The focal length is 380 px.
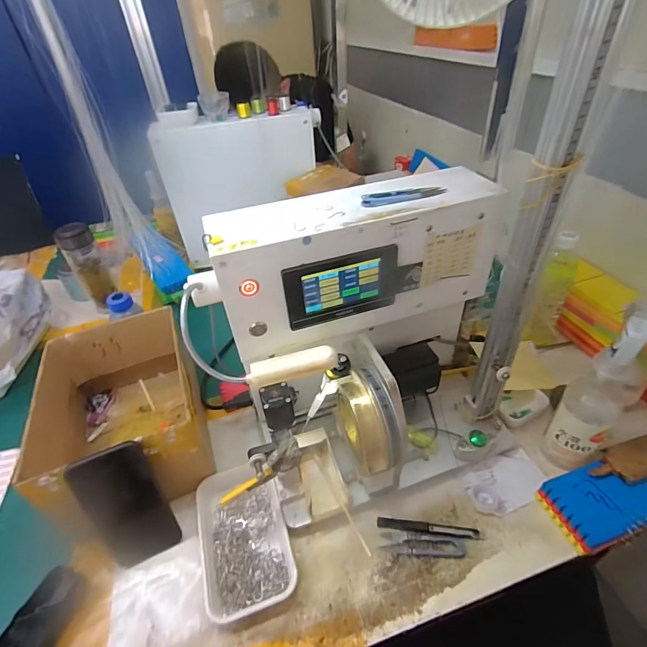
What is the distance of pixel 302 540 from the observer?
0.483m

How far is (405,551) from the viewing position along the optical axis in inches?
18.21

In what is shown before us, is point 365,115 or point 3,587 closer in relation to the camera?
point 3,587

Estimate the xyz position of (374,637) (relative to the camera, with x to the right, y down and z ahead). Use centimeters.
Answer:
(5.3, 33.2, 40.4)

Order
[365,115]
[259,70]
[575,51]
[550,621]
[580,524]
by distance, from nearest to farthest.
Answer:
[575,51] < [580,524] < [550,621] < [259,70] < [365,115]

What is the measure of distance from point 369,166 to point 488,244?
1.083 metres

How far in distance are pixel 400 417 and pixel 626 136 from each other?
0.510 meters

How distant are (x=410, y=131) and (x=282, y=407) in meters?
0.940

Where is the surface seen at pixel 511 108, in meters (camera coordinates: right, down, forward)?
(0.202, -0.230, 0.409)

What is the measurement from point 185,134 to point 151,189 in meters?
0.257

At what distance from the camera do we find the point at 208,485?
0.527 metres

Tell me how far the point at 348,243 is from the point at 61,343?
489mm

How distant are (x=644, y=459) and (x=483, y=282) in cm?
28.4

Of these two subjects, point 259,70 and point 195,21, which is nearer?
point 259,70

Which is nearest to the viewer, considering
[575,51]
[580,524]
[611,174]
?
[575,51]

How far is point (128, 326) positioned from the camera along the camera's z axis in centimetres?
65.1

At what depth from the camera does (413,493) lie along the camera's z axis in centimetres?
50.8

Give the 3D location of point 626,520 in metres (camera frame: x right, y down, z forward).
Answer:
(0.343, 0.223, 0.433)

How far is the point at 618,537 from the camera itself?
42.7cm

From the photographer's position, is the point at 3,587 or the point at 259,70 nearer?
the point at 3,587

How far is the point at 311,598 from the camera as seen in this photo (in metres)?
0.435

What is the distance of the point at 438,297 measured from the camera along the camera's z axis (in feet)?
1.655

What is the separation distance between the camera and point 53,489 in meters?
0.434
